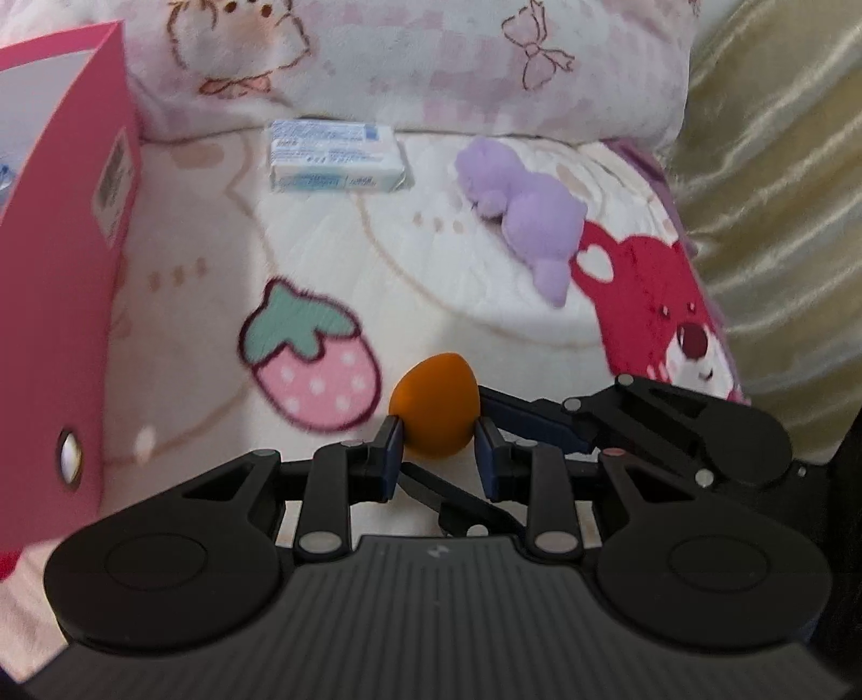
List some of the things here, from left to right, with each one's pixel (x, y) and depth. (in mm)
small white box: [304, 154]; 202 mm
purple plush toy: [542, 225]; 236 mm
white pink pillow: [570, 71]; 257 mm

